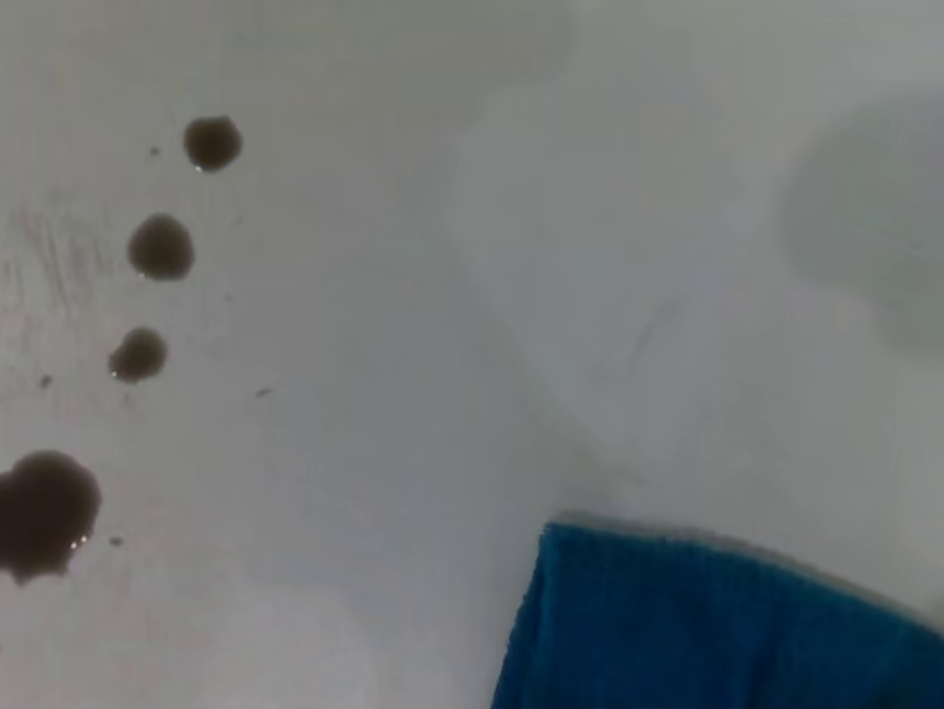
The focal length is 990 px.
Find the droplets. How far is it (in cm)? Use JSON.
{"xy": [162, 248], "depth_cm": 21.8}
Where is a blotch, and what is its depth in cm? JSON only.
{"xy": [33, 513], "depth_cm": 21.1}
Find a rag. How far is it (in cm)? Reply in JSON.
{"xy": [715, 676], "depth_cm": 19.8}
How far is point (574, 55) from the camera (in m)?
0.219
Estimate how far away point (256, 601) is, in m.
0.207
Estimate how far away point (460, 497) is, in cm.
20.8
